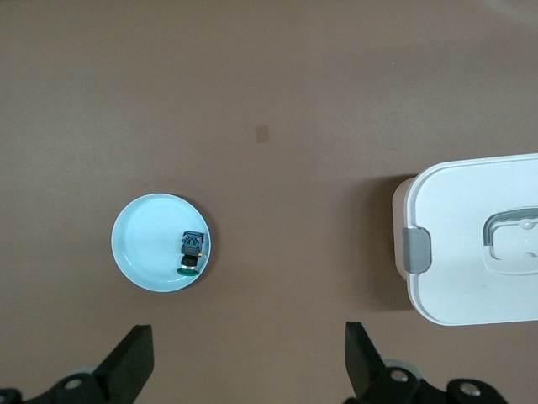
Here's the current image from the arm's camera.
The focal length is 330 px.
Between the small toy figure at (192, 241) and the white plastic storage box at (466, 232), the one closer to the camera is the white plastic storage box.
